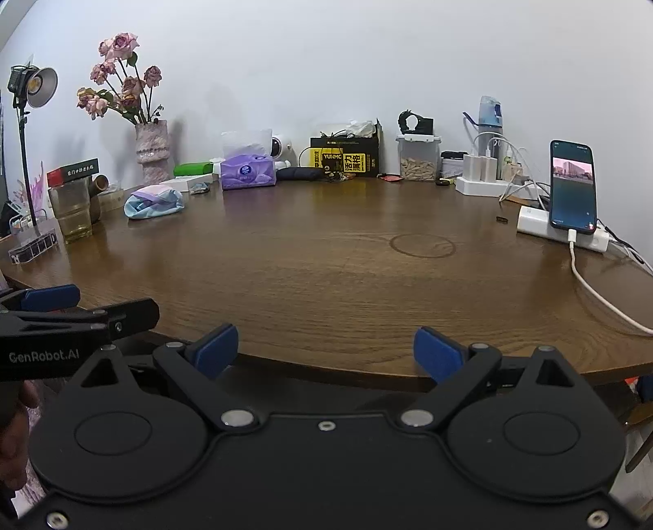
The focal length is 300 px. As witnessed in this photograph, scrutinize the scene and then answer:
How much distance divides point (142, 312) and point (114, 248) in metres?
0.29

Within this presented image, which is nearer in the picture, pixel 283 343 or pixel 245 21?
pixel 283 343

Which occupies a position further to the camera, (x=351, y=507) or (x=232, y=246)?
(x=232, y=246)

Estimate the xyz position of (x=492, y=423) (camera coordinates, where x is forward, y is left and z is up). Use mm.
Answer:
(49, -34, -34)

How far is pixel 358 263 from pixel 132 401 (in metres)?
0.25

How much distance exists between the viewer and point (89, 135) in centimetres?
107.9

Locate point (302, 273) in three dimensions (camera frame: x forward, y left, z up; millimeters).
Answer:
(274, 22, -15)

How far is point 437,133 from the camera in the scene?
0.77m

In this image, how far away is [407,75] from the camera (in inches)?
28.48

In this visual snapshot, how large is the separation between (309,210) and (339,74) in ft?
1.77

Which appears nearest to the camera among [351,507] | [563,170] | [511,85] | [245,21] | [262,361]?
[351,507]

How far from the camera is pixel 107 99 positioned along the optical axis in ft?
2.37

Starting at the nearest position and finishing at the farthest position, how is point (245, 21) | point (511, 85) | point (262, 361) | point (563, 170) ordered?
point (262, 361) → point (563, 170) → point (511, 85) → point (245, 21)

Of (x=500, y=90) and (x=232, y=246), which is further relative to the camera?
(x=500, y=90)

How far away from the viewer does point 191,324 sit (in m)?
0.20

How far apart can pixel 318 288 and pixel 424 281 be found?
0.09 metres

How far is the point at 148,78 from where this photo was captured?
2.358 feet

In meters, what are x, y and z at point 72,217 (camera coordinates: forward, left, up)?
(0.395, 0.447, 0.068)

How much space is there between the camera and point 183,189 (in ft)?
2.43

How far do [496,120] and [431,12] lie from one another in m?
0.37

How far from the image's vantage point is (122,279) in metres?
0.27

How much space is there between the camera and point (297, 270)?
0.923ft

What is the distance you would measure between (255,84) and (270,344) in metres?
0.91
